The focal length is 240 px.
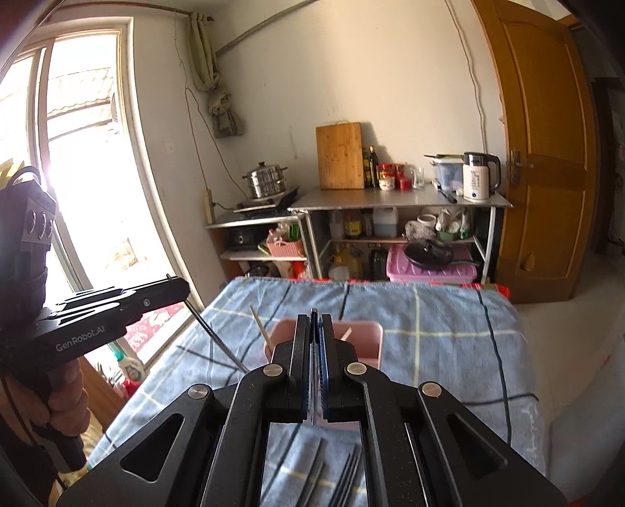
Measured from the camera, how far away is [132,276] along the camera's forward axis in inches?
114.08

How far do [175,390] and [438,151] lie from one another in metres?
1.694

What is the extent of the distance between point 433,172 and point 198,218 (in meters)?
1.582

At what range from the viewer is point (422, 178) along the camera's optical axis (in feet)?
4.301

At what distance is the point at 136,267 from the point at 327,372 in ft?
13.927

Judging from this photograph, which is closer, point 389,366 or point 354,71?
point 389,366

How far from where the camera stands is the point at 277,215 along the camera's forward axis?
1.351 m

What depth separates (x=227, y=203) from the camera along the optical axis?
67.37 inches

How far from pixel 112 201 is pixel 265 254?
8.051 ft

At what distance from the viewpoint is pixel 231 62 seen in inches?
52.04

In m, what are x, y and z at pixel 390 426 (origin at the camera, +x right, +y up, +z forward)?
(0.022, -0.045, 0.051)

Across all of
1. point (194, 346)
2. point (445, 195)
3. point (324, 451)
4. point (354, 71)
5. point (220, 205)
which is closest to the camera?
point (324, 451)

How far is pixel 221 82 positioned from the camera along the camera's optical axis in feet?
4.643

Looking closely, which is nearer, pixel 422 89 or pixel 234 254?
pixel 422 89

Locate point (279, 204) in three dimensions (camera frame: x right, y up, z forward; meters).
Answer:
(-0.185, 0.332, 1.366)

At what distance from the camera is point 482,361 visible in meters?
0.319

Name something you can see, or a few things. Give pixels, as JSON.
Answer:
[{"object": "window", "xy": [81, 164]}]

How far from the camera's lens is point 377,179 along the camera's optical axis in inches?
56.63
